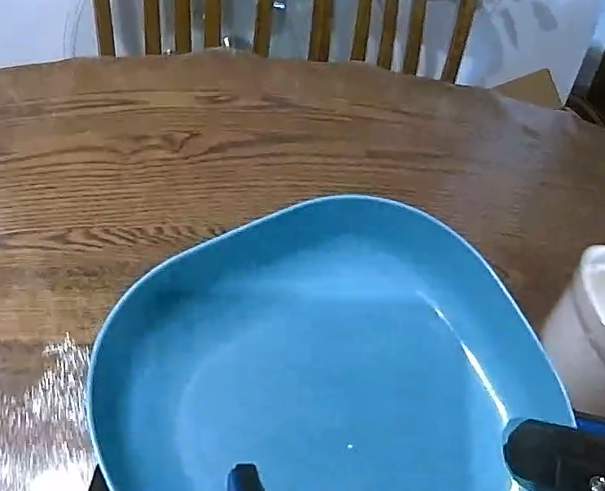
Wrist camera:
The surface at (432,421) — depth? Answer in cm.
I'd estimate 13.9 centimeters.

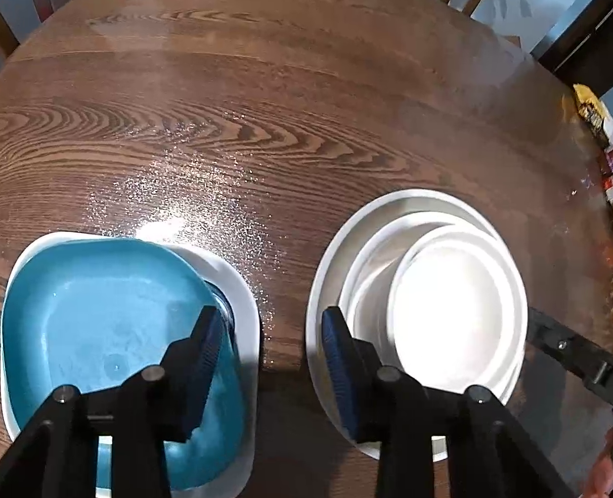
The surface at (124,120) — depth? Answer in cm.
I'd estimate 18.6 centimeters.

